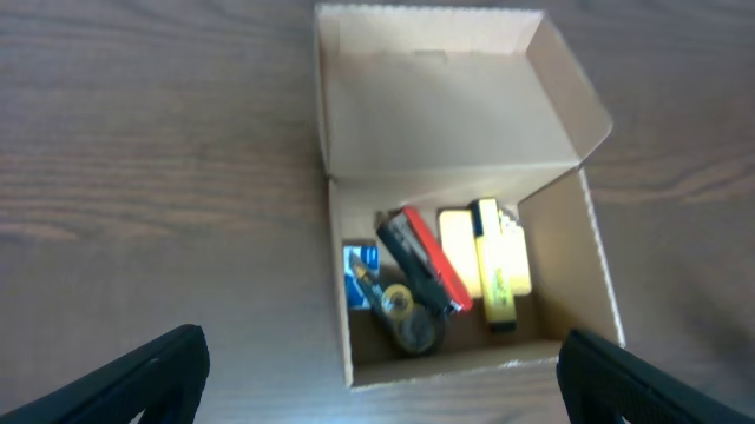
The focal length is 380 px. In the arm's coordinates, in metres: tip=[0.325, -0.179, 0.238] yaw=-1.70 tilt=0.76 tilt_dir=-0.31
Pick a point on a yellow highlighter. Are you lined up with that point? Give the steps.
Yellow highlighter: pixel (486, 222)
Going straight down, the gripper lands at: (339, 335)
Offset right in the picture ≈ 0.131 m
Offset up in the picture ≈ 0.095 m
Picture right, in the arm's axes = (cos(yaw), sin(yaw)) = (cos(-1.70), sin(-1.70)) = (-0.129, -0.992)
Picture up, in the arm's axes = (-sin(yaw), cos(yaw)) = (0.992, -0.129)
Move = offset right × picture right + offset up × picture up = 0.131 × (-0.129, -0.992) + 0.095 × (0.992, -0.129) = (0.077, -0.142) m
Target = tip + move = (0.325, -0.179) + (0.077, -0.142) = (0.402, -0.321) m
Length of the move = √(0.077² + (-0.142)²) = 0.162 m
Lined up (within 0.02 m)? 0.162 ≥ 0.02, so no
